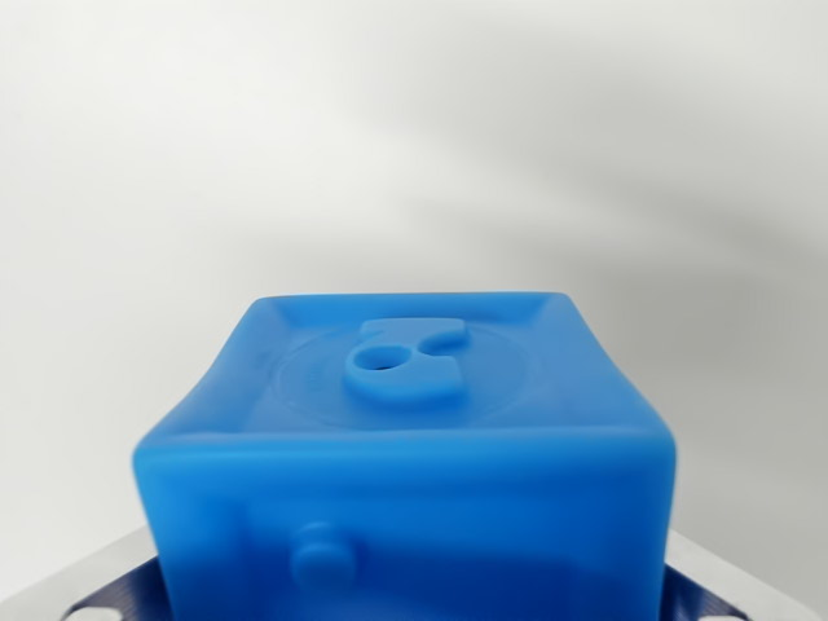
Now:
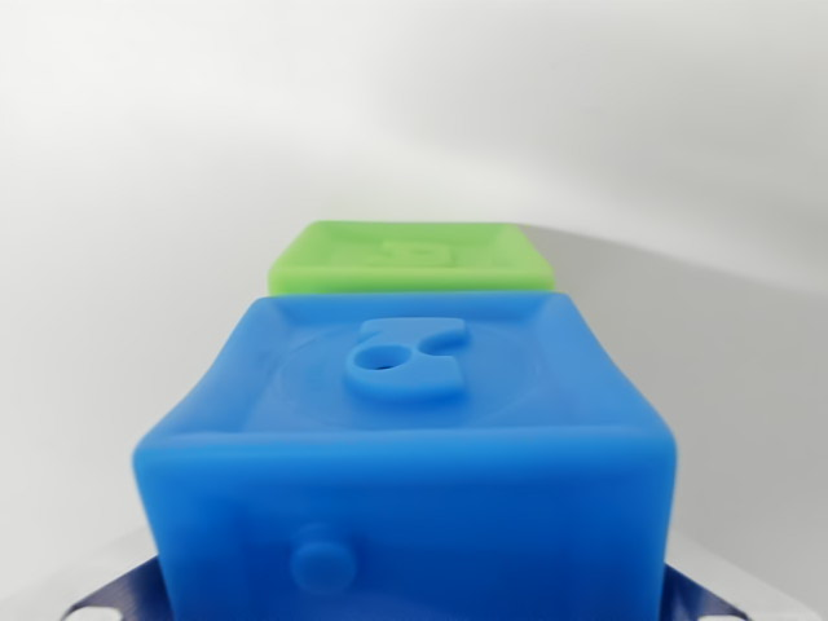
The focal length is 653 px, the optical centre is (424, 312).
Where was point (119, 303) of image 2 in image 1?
[810, 330]
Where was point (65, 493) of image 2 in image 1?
[727, 452]
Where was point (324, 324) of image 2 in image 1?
moved
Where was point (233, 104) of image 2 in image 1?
out of view
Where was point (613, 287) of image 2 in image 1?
out of view
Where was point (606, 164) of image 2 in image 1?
out of view
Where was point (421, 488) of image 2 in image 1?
moved
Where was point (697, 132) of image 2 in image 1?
out of view
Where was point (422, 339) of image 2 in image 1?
moved
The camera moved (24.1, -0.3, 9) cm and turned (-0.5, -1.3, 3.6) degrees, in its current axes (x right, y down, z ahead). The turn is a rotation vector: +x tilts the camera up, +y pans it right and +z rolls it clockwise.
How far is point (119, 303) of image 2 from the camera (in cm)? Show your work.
In image 1: (810, 330)
Lens distortion: small
Corrected for the turn = (810, 330) rotated by (0.5, 1.3, -3.6) degrees = (830, 299)
Parallax in x = 830 − 119 = 711 px
Pixels from centre = 830 − 424 = 406 px
Depth = (focal length × move right − pixels from centre × move ahead) / parallax = (653 × 24.1 − 406 × 9) / 711 = (15737.3 − 3654) / 711 = 12083.3 / 711 = 17.0 cm
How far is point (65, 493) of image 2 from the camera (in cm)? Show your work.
In image 1: (727, 452)
Lens distortion: small
Corrected for the turn = (727, 452) rotated by (0.5, 1.3, -3.6) degrees = (753, 428)
Parallax in x = 753 − 65 = 688 px
Pixels from centre = 753 − 424 = 329 px
Depth = (focal length × move right − pixels from centre × move ahead) / parallax = (653 × 24.1 − 329 × 9) / 688 = (15737.3 − 2961) / 688 = 12776.3 / 688 = 18.6 cm
